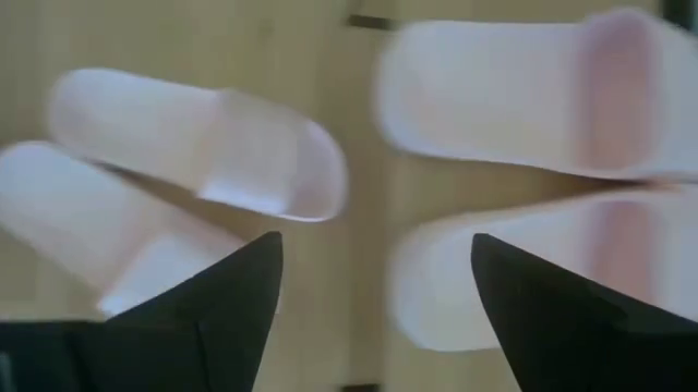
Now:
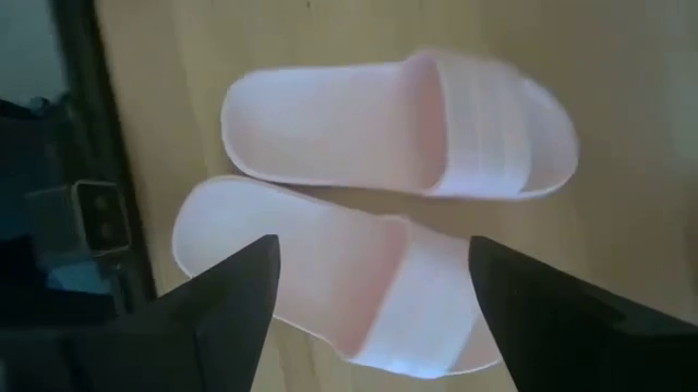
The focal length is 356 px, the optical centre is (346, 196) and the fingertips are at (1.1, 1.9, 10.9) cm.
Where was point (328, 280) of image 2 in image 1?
[112, 242]
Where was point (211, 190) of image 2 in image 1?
[30, 150]
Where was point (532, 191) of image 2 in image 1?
[300, 216]
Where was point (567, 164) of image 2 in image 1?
[331, 204]
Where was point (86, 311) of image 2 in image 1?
out of view
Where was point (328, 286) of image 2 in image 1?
[110, 247]
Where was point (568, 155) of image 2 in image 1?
[334, 196]
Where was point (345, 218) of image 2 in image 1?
[140, 199]
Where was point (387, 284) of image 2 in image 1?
[142, 251]
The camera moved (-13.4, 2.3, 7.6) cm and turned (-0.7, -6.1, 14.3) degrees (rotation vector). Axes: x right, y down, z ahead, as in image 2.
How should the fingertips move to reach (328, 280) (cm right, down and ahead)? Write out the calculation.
Match in image 1: (112, 242)
Lens distortion: small
Without the rotation = (112, 242) rotated by (0.7, 6.1, -14.3) degrees = (180, 283)
Parallax in x = 180 - 328 = -148 px
Pixels from centre = 180 - 346 = -166 px
Depth = (focal length * move right - pixels from centre * move ahead) / parallax = (356 * (-13.4) - (-166) * 7.6) / (-148) = (-4770.4 - (-1261.6)) / (-148) = -3508.8 / (-148) = 23.7 cm
Right of the camera = (x - centre x) * depth / focal length = (328 - 346) * 23.7 / 356 = -1.2 cm
Down from the camera = (y - centre y) * depth / focal length = (280 - 196) * 23.7 / 356 = 5.6 cm
From the fingertips = (right, down, depth) - fingertips = (-1.2, 5.6, 23.7) - (1.1, 1.9, 10.9) = (-2.3, 3.7, 12.8) cm
Is that point where the fingertips would close? no
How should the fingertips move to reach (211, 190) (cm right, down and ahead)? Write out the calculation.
Match in image 1: (30, 150)
Lens distortion: small
Without the rotation = (30, 150) rotated by (0.7, 6.1, -14.3) degrees = (90, 218)
Parallax in x = 90 - 211 = -121 px
Pixels from centre = 90 - 346 = -256 px
Depth = (focal length * move right - pixels from centre * move ahead) / parallax = (356 * (-13.4) - (-256) * 7.6) / (-121) = (-4770.4 - (-1945.6)) / (-121) = -2824.8 / (-121) = 23.3 cm
Right of the camera = (x - centre x) * depth / focal length = (211 - 346) * 23.3 / 356 = -8.8 cm
Down from the camera = (y - centre y) * depth / focal length = (190 - 196) * 23.3 / 356 = -0.4 cm
From the fingertips = (right, down, depth) - fingertips = (-8.8, -0.4, 23.3) - (1.1, 1.9, 10.9) = (-9.9, -2.3, 12.4) cm
Is that point where the fingertips would close? no
